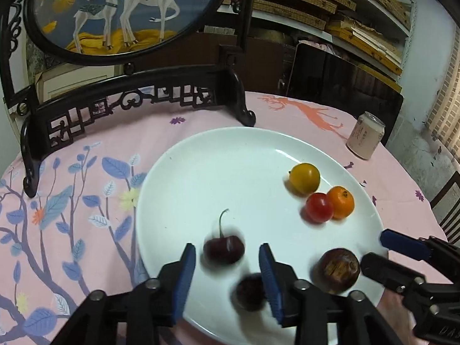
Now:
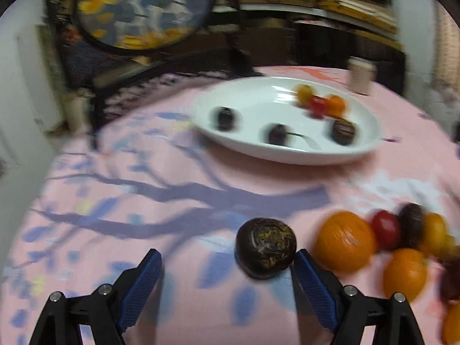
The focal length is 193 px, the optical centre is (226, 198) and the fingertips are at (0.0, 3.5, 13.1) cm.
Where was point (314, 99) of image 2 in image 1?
[318, 199]
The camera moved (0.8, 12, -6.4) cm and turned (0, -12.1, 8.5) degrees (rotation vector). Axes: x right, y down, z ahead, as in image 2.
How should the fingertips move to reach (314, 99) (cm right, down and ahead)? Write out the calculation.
Match in image 1: (318, 199)
Lens distortion: too large to triangulate
Estimated depth: about 21.9 cm
Right of the camera: about 12.1 cm
Down from the camera: about -13.5 cm
From the fingertips = (right, down, depth) - fingertips = (12.1, -13.5, 21.9) - (0.0, 3.5, 13.1) = (12.1, -17.0, 8.8) cm
Would the fingertips close on that exact spot? no
